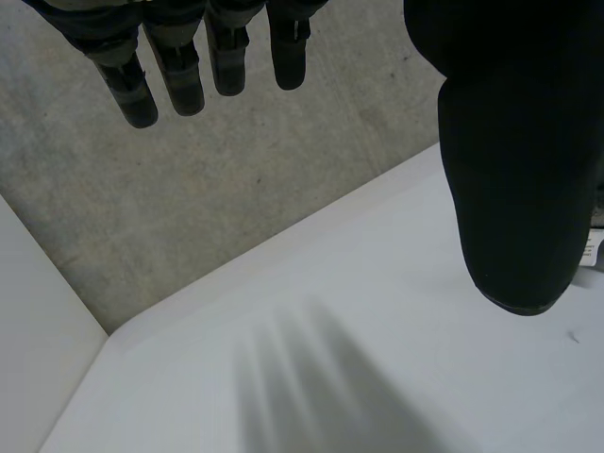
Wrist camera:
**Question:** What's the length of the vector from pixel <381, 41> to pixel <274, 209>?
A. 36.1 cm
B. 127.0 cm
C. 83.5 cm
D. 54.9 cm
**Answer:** A

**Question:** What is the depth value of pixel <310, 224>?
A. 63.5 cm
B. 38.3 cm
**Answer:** A

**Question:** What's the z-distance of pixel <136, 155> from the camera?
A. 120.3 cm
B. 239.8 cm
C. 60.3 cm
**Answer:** C

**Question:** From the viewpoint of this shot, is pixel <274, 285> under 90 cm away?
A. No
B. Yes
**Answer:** B

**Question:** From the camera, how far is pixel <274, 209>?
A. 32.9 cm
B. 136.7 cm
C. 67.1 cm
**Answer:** C

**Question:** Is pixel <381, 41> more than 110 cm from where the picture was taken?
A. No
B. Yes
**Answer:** A

